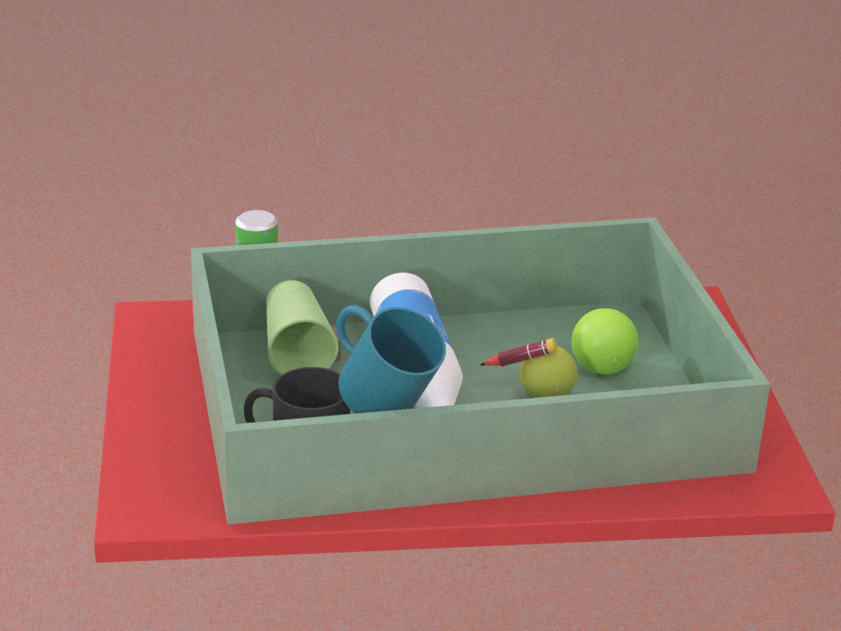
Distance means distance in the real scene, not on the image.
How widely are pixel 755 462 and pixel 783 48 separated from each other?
3.21m

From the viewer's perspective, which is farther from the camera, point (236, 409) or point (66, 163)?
point (66, 163)

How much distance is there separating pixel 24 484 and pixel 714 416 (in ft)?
5.04

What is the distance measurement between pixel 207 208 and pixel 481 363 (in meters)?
2.02

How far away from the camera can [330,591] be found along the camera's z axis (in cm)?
278.7

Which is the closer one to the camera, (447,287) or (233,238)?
(447,287)

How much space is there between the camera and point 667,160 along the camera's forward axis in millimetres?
4243

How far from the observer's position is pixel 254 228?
83.34 inches

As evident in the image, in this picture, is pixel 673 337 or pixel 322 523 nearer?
pixel 322 523

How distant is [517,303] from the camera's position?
221.5 centimetres

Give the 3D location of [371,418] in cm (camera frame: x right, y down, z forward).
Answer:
(-5.2, 10.8, 178.7)

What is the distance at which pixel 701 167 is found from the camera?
13.828 ft

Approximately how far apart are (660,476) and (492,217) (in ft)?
6.84

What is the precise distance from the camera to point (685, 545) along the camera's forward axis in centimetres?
292.1

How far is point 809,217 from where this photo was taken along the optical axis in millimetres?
4002

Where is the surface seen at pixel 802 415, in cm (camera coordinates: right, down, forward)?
(73.8, 19.3, 328.0)

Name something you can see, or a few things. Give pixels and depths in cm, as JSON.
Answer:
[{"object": "marker", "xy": [523, 353], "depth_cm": 199.7}]

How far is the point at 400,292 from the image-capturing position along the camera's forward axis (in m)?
2.06
